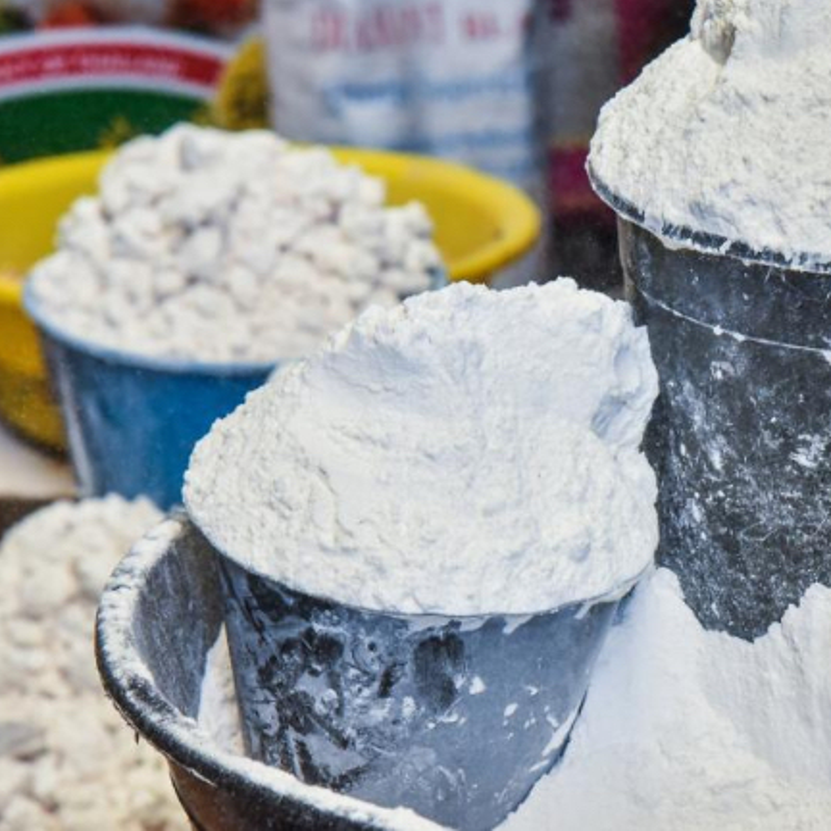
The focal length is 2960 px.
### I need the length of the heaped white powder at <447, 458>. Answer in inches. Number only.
4.9

